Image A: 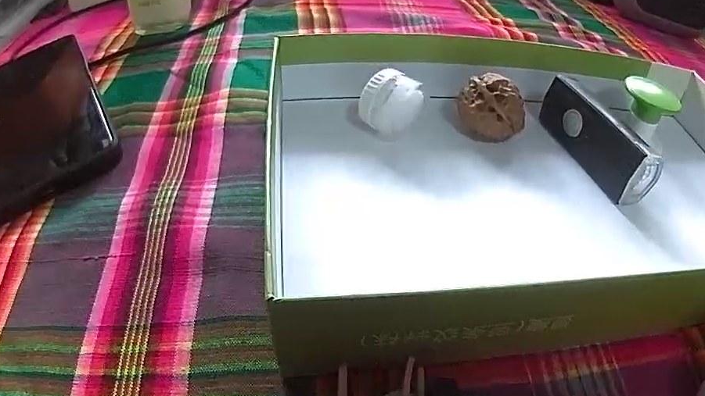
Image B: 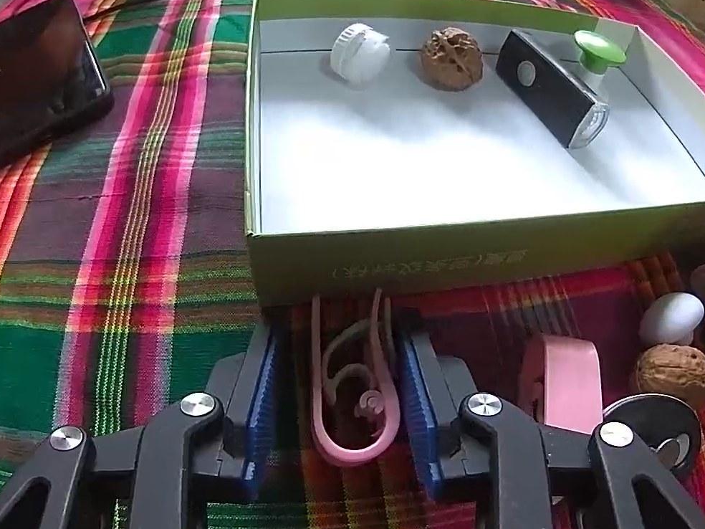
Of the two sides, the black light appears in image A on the right.
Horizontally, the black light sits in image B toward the right.
